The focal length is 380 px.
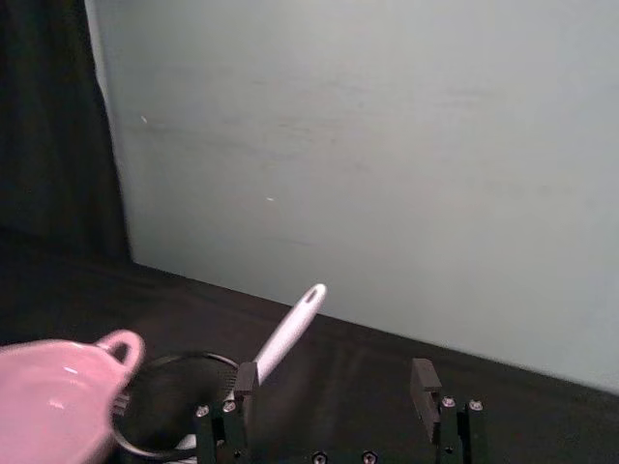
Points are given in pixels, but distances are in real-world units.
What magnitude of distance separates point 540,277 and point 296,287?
19.30 inches

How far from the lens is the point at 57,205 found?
87.8cm

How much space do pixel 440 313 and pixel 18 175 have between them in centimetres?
94.3

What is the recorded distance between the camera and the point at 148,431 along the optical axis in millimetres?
263

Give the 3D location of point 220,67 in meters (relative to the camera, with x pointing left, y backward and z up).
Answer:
(0.176, -0.752, 0.329)

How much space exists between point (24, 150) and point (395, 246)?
31.80 inches

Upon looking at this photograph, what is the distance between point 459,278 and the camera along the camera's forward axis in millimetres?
737

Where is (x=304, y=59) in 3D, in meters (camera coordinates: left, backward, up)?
(0.009, -0.690, 0.316)

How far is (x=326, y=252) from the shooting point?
81.9cm

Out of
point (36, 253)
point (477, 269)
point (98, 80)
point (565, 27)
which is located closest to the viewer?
point (565, 27)

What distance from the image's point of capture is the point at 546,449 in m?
0.344

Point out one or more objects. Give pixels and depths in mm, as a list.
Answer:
- spoon [289, 329]: 234 mm

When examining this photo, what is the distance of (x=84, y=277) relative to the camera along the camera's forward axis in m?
0.558

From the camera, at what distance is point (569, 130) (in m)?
0.586

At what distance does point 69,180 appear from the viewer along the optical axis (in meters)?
0.872

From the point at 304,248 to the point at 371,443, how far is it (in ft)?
1.708

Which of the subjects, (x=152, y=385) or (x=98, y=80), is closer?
(x=152, y=385)

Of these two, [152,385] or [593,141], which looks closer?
[152,385]
